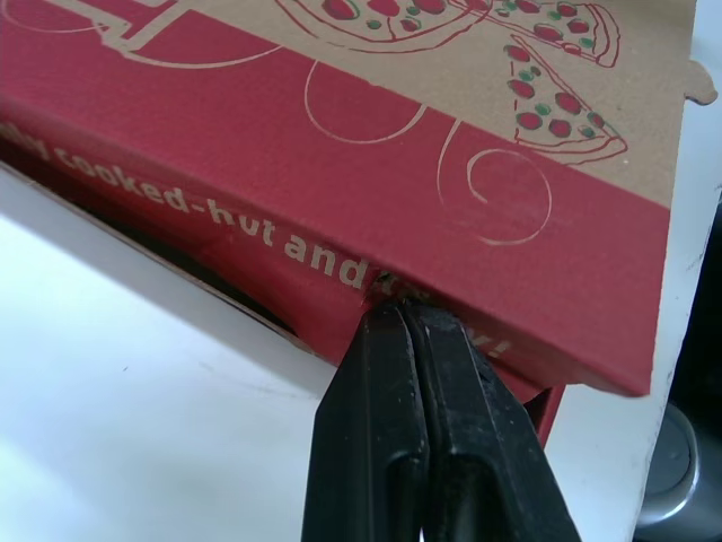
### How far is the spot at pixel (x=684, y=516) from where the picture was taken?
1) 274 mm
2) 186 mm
1

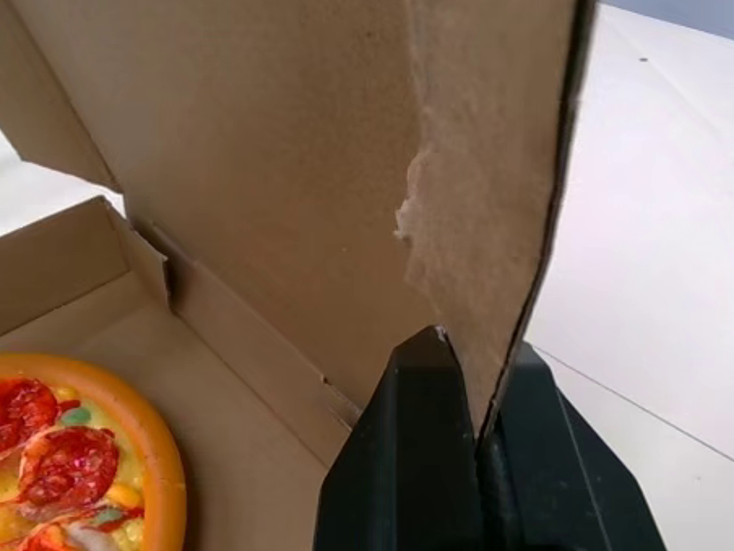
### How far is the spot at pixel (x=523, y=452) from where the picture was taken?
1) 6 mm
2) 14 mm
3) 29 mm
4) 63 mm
4

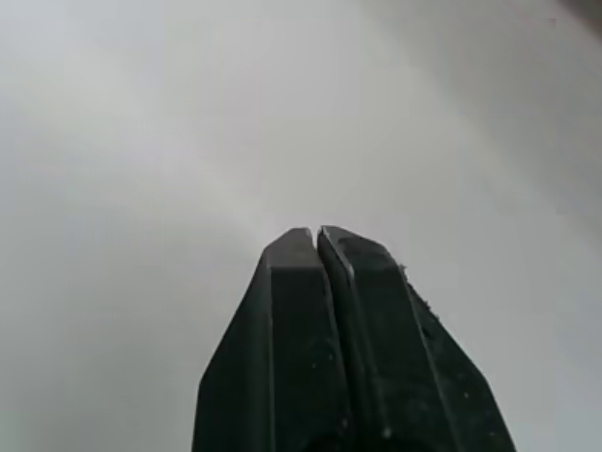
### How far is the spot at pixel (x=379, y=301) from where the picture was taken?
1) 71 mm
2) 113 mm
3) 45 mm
1

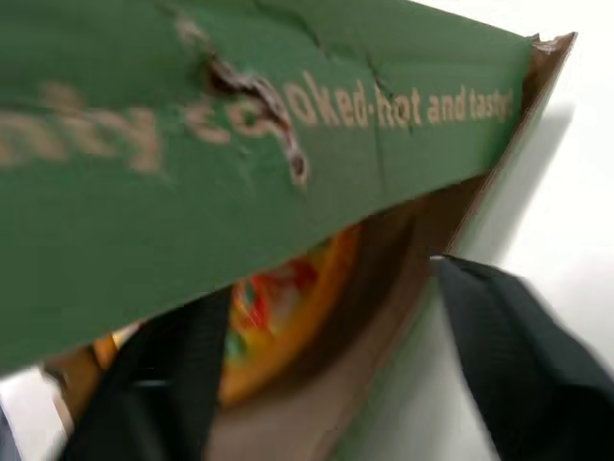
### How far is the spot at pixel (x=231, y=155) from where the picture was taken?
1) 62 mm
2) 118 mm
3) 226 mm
1

